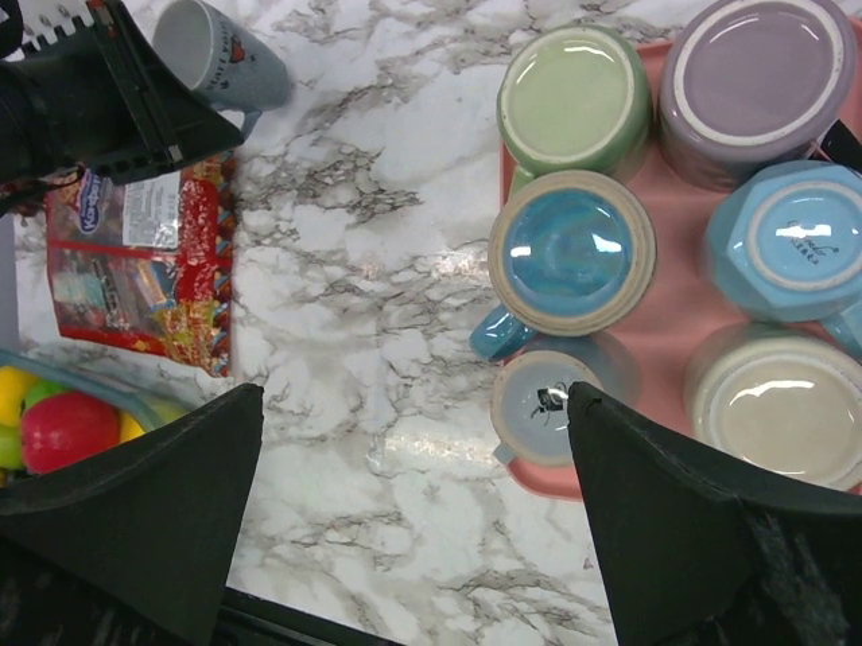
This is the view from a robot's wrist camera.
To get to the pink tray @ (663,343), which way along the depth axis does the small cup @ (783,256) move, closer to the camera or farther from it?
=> farther
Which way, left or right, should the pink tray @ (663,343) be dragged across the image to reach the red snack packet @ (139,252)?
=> left
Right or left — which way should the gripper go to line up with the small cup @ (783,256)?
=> right
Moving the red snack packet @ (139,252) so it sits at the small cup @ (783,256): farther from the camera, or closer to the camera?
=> closer
